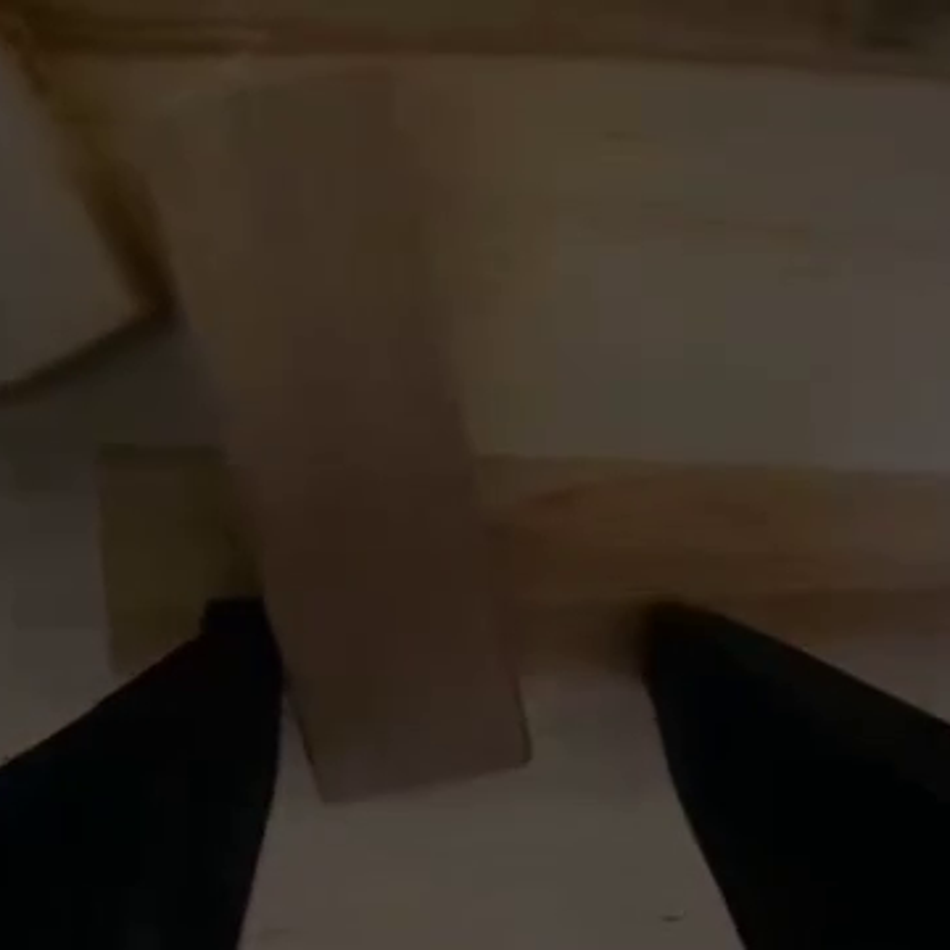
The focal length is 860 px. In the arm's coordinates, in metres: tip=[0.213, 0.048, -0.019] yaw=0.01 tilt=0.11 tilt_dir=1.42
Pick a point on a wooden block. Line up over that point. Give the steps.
Wooden block: at (278, 167)
Spot straight below the gripper: (472, 631)
Offset right in the picture ≈ -0.020 m
Offset up in the picture ≈ 0.055 m
Picture right, in the arm's axes = (cos(yaw), sin(yaw)) = (cos(0.01), sin(0.01)) = (1.000, 0.010)
Picture up, in the arm's axes = (-sin(yaw), cos(yaw)) = (-0.010, 1.000)
Move = offset right × picture right + offset up × picture up = -0.020 × (1.000, 0.010) + 0.055 × (-0.010, 1.000) = (-0.021, 0.055) m
Goal = tip + move = (0.213, 0.048) + (-0.021, 0.055) = (0.192, 0.103) m
Length of the move = √((-0.021)² + 0.055²) = 0.059 m
Lined up before moving (within 0.02 m)? 0.059 ≥ 0.02, so no
